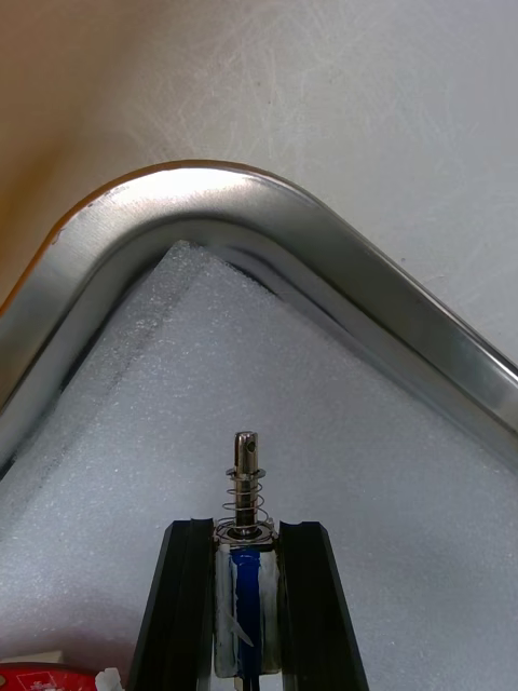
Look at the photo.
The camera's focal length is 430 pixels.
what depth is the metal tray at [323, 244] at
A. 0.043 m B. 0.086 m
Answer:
B. 0.086 m
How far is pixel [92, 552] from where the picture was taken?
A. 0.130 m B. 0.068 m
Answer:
A. 0.130 m
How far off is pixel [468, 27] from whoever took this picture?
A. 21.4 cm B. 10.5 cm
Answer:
B. 10.5 cm
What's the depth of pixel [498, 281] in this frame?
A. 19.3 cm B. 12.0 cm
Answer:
B. 12.0 cm
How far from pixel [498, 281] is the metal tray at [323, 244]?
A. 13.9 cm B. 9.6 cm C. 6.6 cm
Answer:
C. 6.6 cm
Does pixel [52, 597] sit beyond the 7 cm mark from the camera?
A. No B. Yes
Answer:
B. Yes
